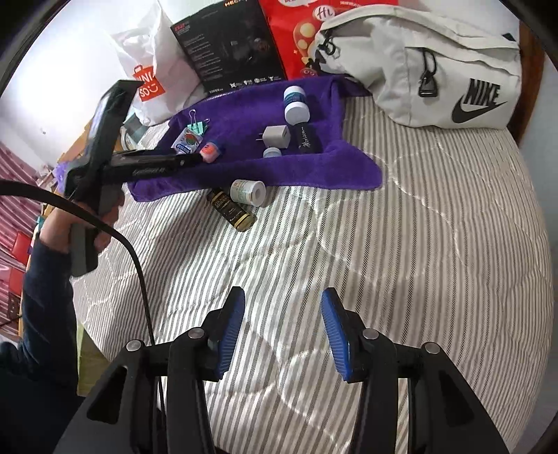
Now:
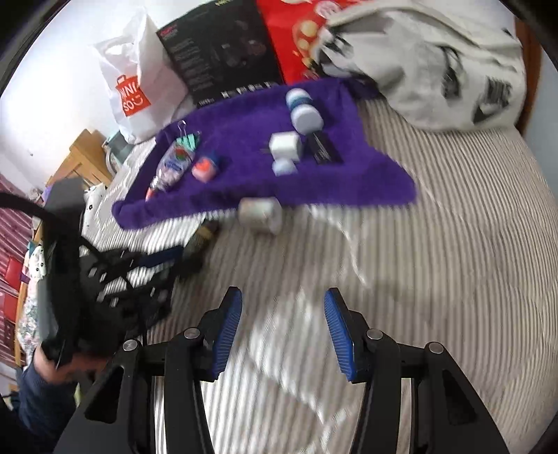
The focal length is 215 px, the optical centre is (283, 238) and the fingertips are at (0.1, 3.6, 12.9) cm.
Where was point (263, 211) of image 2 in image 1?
[248, 189]
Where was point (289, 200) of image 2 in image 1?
[274, 182]
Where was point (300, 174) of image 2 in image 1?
[282, 160]
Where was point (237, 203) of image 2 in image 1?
[232, 182]
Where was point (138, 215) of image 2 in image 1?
[151, 190]
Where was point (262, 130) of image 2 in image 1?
[262, 120]
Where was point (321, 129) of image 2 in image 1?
[307, 122]
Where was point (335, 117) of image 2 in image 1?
[324, 112]
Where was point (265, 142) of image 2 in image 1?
[261, 131]
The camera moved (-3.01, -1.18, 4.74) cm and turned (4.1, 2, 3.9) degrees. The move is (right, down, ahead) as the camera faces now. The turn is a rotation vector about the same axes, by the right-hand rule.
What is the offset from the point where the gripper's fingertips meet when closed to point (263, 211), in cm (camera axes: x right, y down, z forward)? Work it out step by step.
In image 1: (248, 189)
Lens distortion: small
Without the rotation = (248, 189) rotated by (-4.1, -2, -3.9) degrees = (238, 207)
Disparity in x = 238 - 263 = -25 px
Pixels from centre = 238 - 283 = -45 px
Depth = (focal length * move right - pixels from centre * move ahead) / disparity = (215 * (-3.01) - (-45) * 4.74) / (-25) = (-647.15 - (-213.3)) / (-25) = -433.85 / (-25) = 17.4 cm
Right of the camera = (x - centre x) * depth / focal length = (263 - 283) * 17.4 / 215 = -1.6 cm
Down from the camera = (y - centre y) * depth / focal length = (211 - 238) * 17.4 / 215 = -2.2 cm
Offset = (right, down, depth) - fingertips = (-1.6, -2.2, 17.4) - (0.1, 3.6, 12.9) = (-1.7, -5.8, 4.5) cm
Would the fingertips close on that exact spot? no
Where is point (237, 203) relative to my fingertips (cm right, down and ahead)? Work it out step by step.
In image 1: (232, 182)
Lens distortion: too large to triangulate
Estimated depth ≈ 21.3 cm
Right of the camera = (x - centre x) * depth / focal length = (237 - 283) * 21.3 / 215 = -4.6 cm
Down from the camera = (y - centre y) * depth / focal length = (203 - 238) * 21.3 / 215 = -3.5 cm
Offset = (right, down, depth) - fingertips = (-4.6, -3.5, 21.3) - (0.1, 3.6, 12.9) = (-4.7, -7.1, 8.4) cm
Would the fingertips close on that exact spot? no
